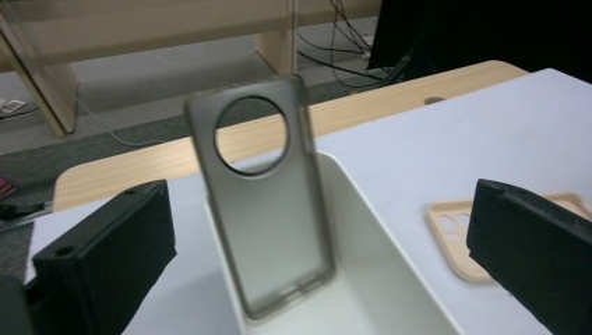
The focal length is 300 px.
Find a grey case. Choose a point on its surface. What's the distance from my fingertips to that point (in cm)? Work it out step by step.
Where the fingertips would meet: at (323, 185), depth: about 11.2 cm
Grey case: at (265, 204), depth: about 21.0 cm
Ahead = object depth - fingertip depth = 21.0 - 11.2 = 9.8 cm
Right of the fingertips: about -3.0 cm
Down from the fingertips: about 1.9 cm
Total distance = sqrt(ahead^2 + right^2 + down^2) = sqrt(9.8^2 + (-3.0)^2 + 1.9^2) = 10.4 cm
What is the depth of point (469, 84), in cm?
54.6
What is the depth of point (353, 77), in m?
1.87
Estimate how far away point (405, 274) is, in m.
0.16
